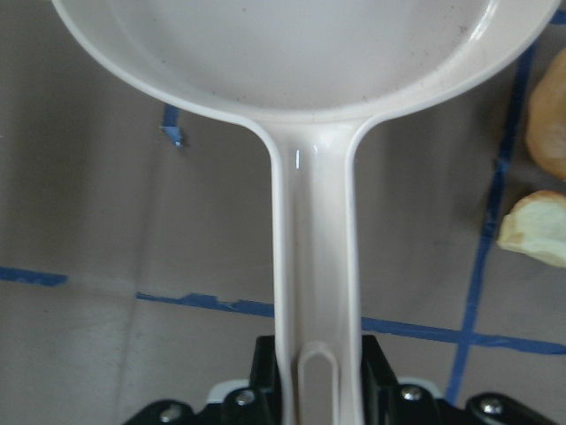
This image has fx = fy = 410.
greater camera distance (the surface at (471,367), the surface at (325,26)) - the surface at (471,367)
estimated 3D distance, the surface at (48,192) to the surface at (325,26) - 0.256 metres
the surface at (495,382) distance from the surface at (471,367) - 0.027 metres
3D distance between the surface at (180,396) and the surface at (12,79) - 0.292 metres
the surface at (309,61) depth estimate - 0.211 metres
